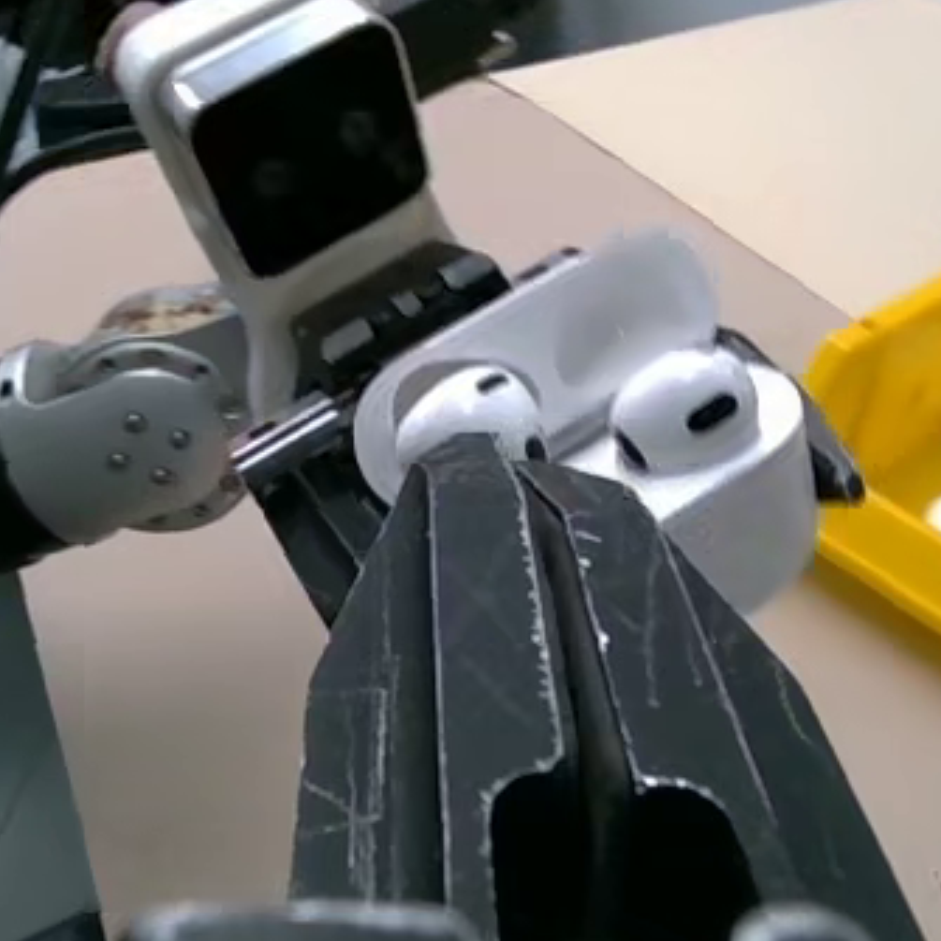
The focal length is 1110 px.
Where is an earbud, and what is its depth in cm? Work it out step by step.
Position in the image: (683, 417)
Edge pixels: (613, 434), (755, 387)
Size in pixels = √((755 - 613)² + (434 - 387)²) = 150 px
True size ≈ 1.8 cm
Depth = focal length × true size / size in pixels = 1110 × 1.8 / 150 = 13.3 cm
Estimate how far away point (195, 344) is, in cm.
27.1
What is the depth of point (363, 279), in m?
0.207
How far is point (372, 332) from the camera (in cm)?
19.5
